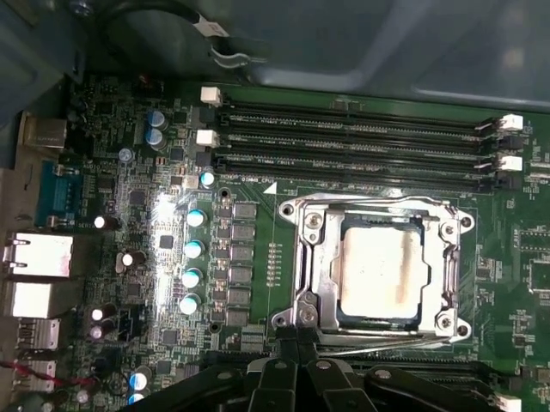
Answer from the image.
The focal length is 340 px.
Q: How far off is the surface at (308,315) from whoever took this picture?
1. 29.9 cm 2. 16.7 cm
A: 2. 16.7 cm
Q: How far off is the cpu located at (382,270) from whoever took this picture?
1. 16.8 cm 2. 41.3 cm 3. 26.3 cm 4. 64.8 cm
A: 1. 16.8 cm
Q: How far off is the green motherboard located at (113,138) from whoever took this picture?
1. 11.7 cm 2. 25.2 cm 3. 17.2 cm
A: 3. 17.2 cm
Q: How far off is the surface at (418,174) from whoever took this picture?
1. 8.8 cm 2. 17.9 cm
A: 2. 17.9 cm
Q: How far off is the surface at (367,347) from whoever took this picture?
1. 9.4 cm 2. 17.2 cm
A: 2. 17.2 cm
